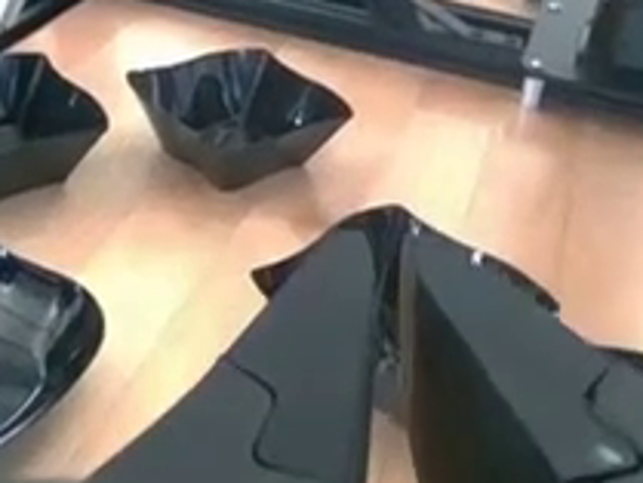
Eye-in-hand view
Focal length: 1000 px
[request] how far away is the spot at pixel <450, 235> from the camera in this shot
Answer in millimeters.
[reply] I'd say 464 mm.
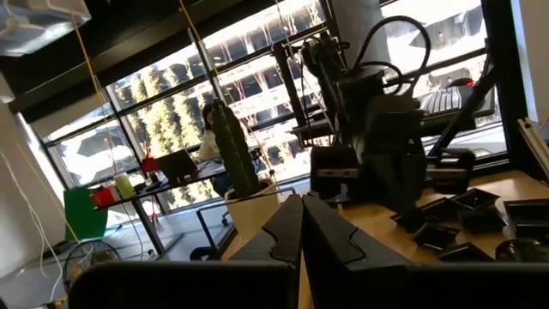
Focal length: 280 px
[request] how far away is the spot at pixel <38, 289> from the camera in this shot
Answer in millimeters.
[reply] I'd say 2889 mm.
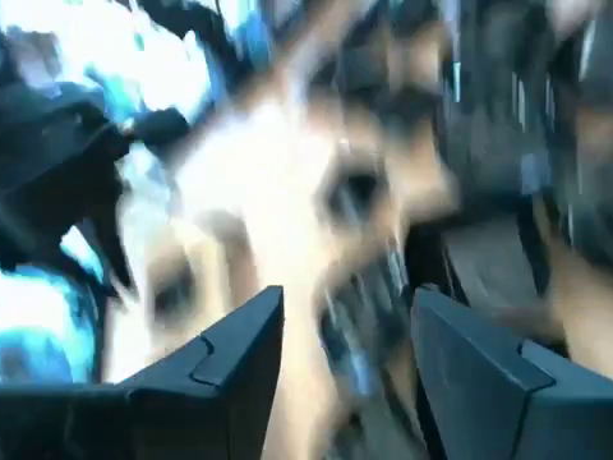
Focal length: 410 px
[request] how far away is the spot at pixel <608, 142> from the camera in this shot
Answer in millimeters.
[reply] I'd say 234 mm.
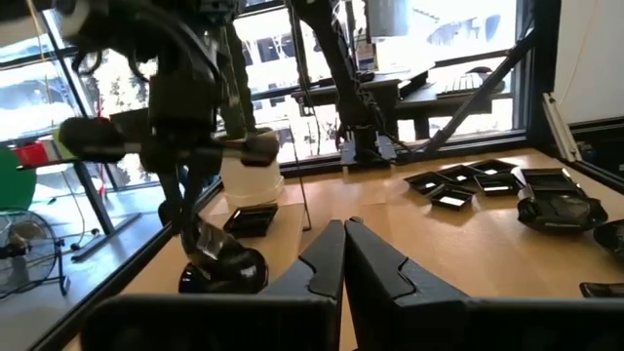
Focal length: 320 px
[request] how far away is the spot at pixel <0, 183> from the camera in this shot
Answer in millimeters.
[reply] I'd say 2150 mm.
